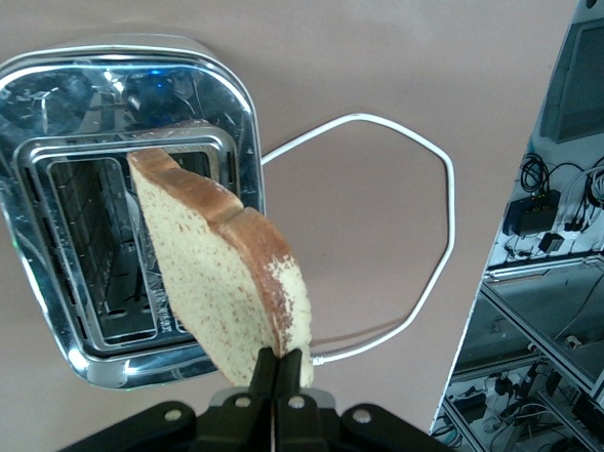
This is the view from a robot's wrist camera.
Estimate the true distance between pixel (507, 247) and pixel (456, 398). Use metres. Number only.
0.923

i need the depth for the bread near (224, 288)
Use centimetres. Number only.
16.7

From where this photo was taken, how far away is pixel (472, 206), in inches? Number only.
22.3

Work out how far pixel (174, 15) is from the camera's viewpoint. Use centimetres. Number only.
35.9

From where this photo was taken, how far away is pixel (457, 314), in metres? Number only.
0.673

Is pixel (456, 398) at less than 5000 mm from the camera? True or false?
True.

